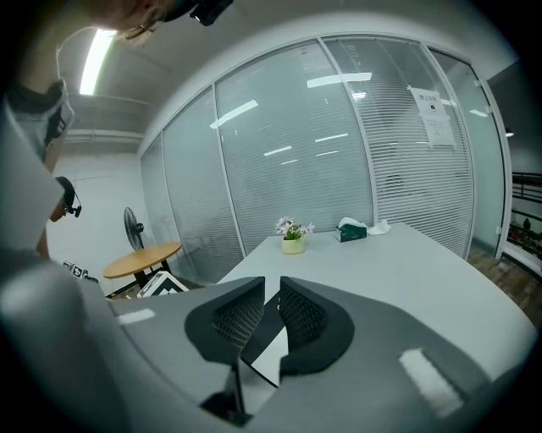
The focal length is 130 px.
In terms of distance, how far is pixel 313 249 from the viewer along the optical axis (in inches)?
24.97

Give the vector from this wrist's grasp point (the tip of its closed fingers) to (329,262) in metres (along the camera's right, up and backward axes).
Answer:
(0.234, -0.149, -0.374)

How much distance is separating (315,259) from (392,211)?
2.082 ft

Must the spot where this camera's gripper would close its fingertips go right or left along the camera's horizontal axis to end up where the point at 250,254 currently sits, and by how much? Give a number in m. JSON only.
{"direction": "left", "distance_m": 0.129}

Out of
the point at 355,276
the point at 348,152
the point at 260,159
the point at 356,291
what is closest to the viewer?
the point at 356,291

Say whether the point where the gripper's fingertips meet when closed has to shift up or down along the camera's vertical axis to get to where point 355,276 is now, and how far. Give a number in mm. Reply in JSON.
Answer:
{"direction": "down", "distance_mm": 155}

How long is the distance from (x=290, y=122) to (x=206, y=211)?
1087mm

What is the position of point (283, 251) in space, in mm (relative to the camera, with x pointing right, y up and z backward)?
(51, -201, -655)

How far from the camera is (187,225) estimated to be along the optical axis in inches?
53.74

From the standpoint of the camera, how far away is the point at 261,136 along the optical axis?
33.90 inches

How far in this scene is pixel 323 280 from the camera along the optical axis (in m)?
0.385

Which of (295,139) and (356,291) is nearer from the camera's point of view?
(356,291)

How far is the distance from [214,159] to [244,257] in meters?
0.938

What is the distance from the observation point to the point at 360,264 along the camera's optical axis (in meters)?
0.406

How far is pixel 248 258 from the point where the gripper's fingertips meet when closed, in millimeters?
616

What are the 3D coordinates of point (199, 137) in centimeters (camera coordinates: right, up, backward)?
(-73.9, 76.0, -105.7)

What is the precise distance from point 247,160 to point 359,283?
3.266 ft

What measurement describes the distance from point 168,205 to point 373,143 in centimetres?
226.3

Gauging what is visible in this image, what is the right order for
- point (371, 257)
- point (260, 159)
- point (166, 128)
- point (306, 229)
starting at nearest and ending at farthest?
point (371, 257), point (306, 229), point (260, 159), point (166, 128)

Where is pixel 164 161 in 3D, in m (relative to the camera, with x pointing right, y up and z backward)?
(-1.458, 0.703, -1.331)

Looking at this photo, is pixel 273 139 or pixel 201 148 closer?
pixel 273 139

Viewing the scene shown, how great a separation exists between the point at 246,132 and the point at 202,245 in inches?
49.30

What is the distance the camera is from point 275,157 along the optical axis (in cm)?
86.0

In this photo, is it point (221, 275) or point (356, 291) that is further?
point (221, 275)

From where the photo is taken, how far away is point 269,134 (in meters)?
0.838

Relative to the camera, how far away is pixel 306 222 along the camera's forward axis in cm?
88.0

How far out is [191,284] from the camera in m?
1.654
